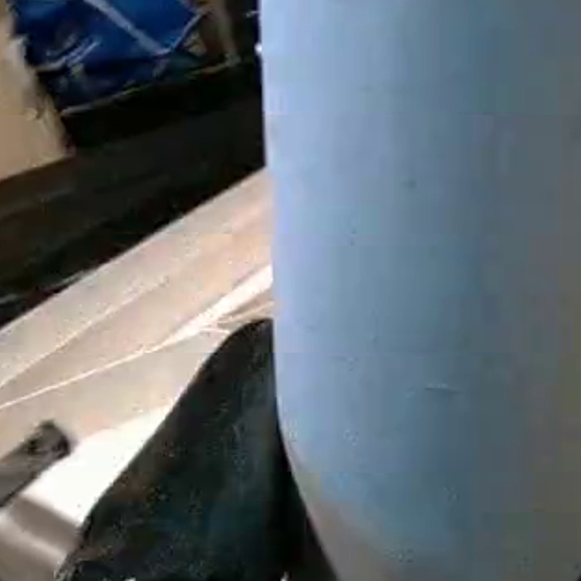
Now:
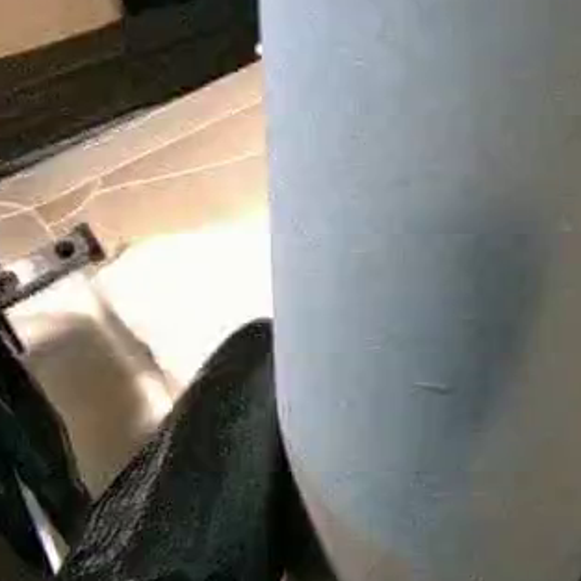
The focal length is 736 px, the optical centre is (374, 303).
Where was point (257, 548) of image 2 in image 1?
on the gripper
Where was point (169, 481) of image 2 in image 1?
on the gripper
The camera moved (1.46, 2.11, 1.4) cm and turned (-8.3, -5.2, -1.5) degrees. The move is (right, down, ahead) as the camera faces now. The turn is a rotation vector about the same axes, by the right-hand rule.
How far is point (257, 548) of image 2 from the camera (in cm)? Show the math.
Match in image 1: it moves with the camera, so can't triangulate
Estimated depth ≈ 6.5 cm
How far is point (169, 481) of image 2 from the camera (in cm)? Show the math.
Match in image 1: it moves with the camera, so can't triangulate
Estimated depth ≈ 6.5 cm
